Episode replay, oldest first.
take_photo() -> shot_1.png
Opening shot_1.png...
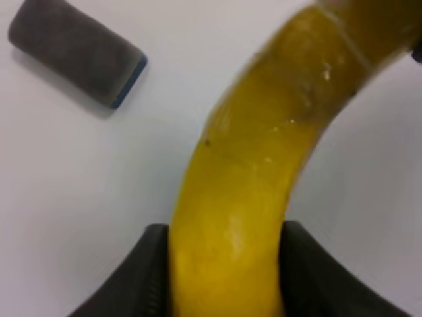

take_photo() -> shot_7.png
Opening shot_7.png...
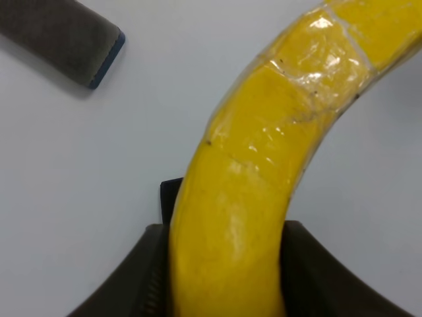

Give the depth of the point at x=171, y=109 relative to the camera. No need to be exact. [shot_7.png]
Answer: The depth is 32cm.
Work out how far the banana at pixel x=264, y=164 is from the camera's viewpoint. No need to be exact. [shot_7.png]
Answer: 10cm.
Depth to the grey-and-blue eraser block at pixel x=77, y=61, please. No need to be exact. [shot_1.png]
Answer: Approximately 33cm.
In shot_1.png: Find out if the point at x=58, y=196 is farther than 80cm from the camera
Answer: no
